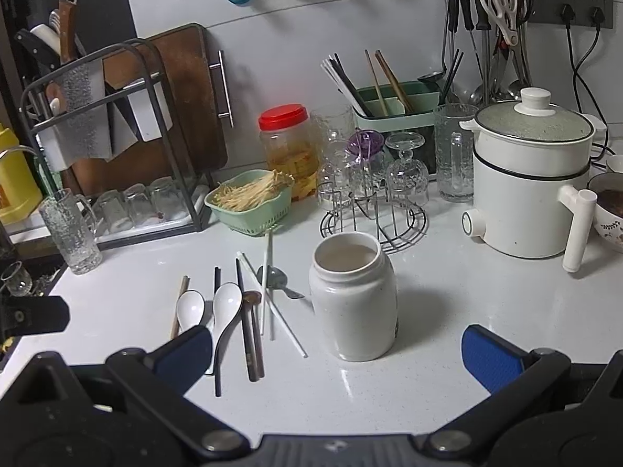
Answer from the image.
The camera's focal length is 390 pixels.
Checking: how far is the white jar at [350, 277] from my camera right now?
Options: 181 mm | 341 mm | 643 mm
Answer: 341 mm
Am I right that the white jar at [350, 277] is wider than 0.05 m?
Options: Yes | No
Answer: Yes
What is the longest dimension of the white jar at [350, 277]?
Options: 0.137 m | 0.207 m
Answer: 0.137 m
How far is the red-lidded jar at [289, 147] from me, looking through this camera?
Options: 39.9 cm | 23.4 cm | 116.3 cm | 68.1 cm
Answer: 68.1 cm
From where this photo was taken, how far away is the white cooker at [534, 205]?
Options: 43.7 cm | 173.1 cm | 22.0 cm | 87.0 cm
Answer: 43.7 cm
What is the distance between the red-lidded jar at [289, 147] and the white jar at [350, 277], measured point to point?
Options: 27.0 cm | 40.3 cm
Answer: 40.3 cm
